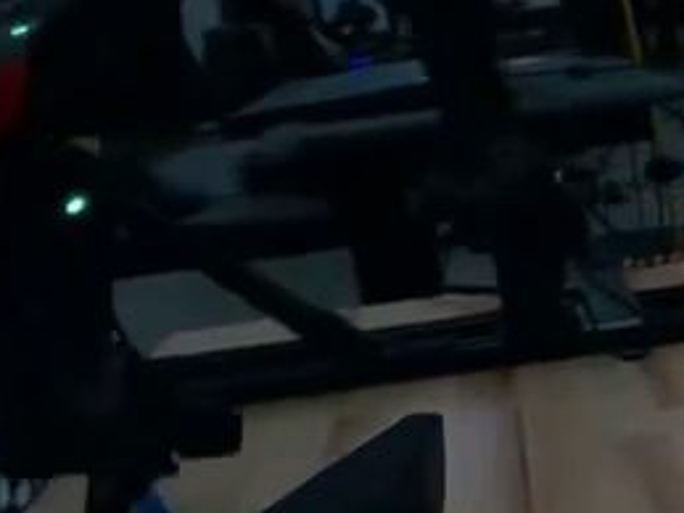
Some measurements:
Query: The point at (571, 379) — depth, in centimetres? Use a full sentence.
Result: The point at (571, 379) sits 61.8 centimetres from the camera.
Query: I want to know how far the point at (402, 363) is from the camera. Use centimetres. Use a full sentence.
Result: The distance from the camera to the point at (402, 363) is 67.7 centimetres.
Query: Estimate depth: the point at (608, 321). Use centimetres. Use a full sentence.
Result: The camera sees the point at (608, 321) at a depth of 64.9 centimetres.
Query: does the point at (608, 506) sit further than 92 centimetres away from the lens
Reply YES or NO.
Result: NO
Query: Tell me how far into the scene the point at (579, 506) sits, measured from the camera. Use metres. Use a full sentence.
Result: Seen from the camera, the point at (579, 506) lies at a depth of 0.469 metres.
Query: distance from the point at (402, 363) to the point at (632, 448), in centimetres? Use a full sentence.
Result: The Euclidean distance from the point at (402, 363) to the point at (632, 448) measures 21.4 centimetres.
